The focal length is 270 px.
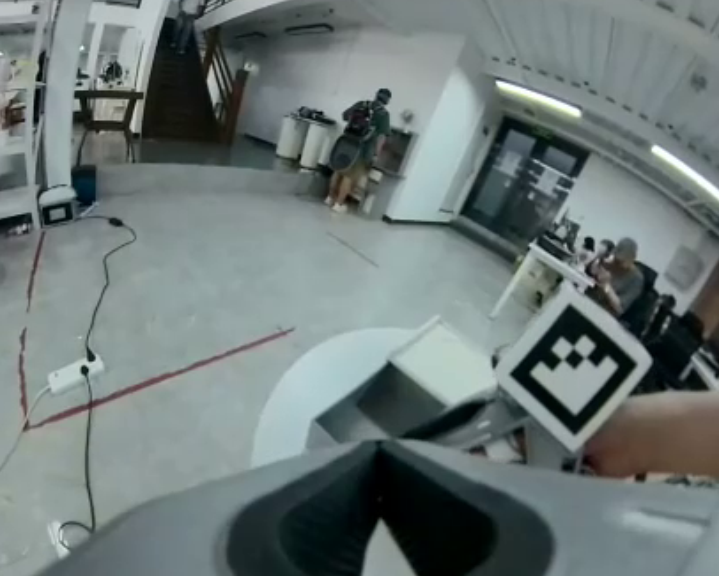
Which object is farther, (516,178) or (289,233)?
(516,178)

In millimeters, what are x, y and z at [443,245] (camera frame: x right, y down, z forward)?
(1261, -652, 3906)

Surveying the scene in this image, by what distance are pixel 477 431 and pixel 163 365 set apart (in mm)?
1189

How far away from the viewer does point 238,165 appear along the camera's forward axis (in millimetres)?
2914

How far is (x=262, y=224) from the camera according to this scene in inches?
94.10

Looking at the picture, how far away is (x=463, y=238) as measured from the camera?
4913 millimetres

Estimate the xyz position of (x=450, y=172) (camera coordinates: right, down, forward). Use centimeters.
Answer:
(155.1, -200.6, 431.5)

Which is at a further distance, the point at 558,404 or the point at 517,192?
the point at 517,192

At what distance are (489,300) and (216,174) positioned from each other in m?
3.293

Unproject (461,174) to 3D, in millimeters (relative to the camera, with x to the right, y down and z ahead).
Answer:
(1885, -2152, 4664)

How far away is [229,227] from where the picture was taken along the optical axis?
2124 millimetres

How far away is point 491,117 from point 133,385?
19.471 ft

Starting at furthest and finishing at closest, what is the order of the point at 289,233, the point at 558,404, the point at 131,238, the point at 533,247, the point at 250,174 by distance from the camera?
the point at 250,174
the point at 289,233
the point at 533,247
the point at 131,238
the point at 558,404

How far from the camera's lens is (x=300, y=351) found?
49.70 inches

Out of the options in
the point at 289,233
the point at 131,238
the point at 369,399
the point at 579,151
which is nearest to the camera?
the point at 369,399

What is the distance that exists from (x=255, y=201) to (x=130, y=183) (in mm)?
1309

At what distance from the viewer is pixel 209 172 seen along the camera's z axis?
8.596 ft

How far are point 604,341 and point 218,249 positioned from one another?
6.723 feet

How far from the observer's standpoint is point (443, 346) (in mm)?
376

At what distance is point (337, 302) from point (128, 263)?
133.0 cm

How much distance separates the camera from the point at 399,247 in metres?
3.103

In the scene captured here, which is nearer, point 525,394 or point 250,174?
point 525,394

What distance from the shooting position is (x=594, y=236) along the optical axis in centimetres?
388.3
